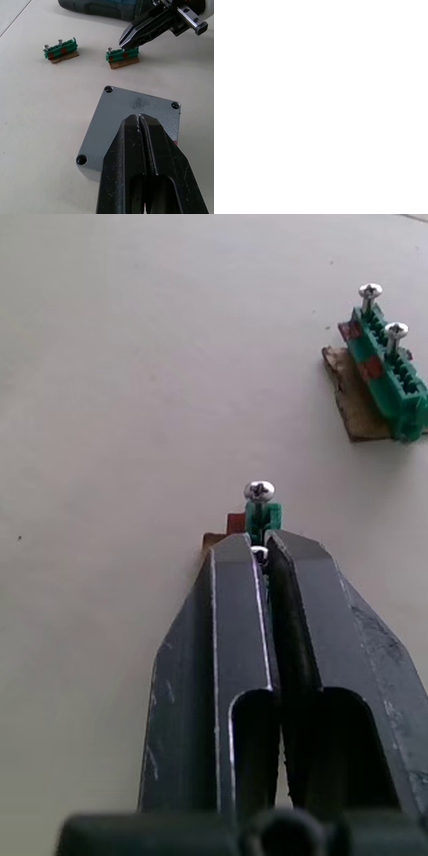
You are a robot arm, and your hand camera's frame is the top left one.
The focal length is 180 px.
<question>Range to the surface at (x=152, y=73)?</question>
<answer>9.6 inches.</answer>
<question>What is the direct line distance between the surface at (x=42, y=74) and the flat grey lid at pixel (x=112, y=118)?</question>
<answer>5.8 inches.</answer>
<question>Between the surface at (x=71, y=179) and the flat grey lid at pixel (x=112, y=118), what's closest to the camera?</question>
<answer>The flat grey lid at pixel (x=112, y=118).</answer>
<question>What's the camera depth reading for the surface at (x=42, y=74)?</question>
<answer>9.7 inches.</answer>
<question>Ranking the surface at (x=52, y=44) and the surface at (x=56, y=183) by distance from the camera, which comes out farther?</question>
<answer>The surface at (x=52, y=44).</answer>
<question>What distance is the surface at (x=24, y=207) from the camera at?</question>
<answer>6.5 inches.</answer>
<question>Measure the surface at (x=72, y=174) to the surface at (x=52, y=44), straight line.</question>
<answer>7.8 inches.</answer>
